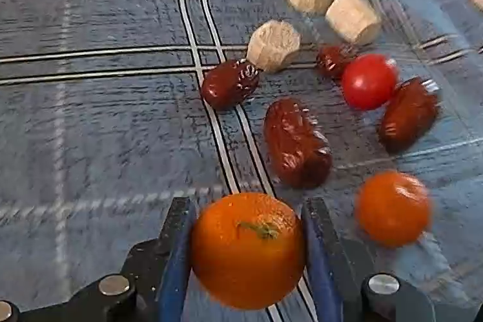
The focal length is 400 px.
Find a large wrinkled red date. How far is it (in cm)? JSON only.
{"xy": [231, 80], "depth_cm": 18.5}
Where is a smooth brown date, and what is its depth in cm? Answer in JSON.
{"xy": [299, 150], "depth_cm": 15.8}
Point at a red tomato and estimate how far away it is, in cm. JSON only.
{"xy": [371, 77], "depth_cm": 19.9}
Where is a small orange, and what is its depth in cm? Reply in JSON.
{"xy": [245, 241], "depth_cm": 10.1}
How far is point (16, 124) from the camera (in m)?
0.15
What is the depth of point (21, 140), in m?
0.15
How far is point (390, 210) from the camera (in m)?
0.15
